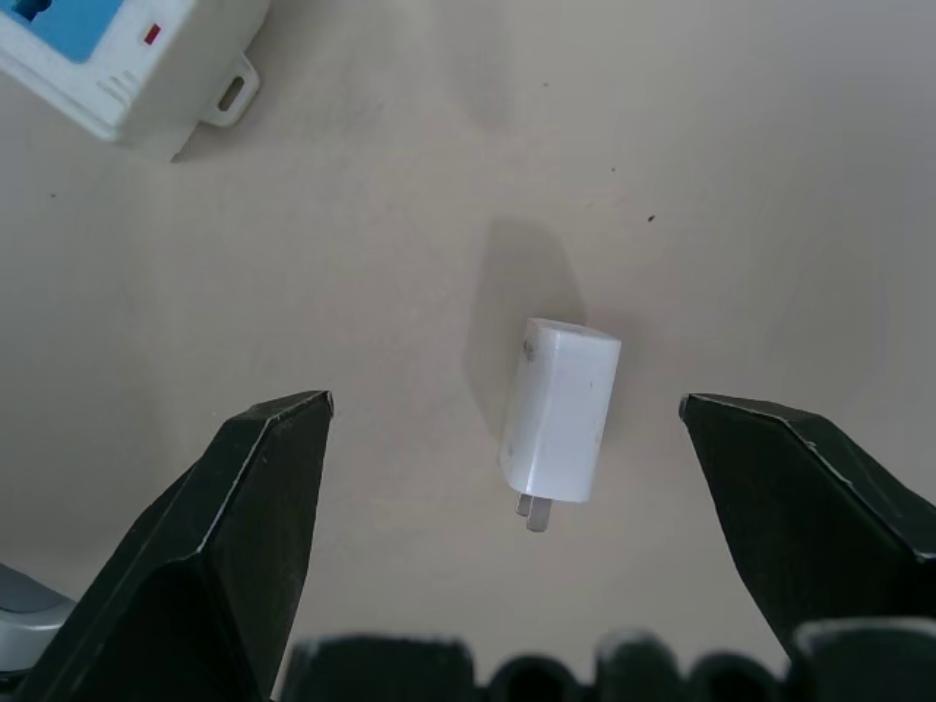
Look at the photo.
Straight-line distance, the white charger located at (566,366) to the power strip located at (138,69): 13.4 cm.
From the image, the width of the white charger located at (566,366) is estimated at 2.8 cm.
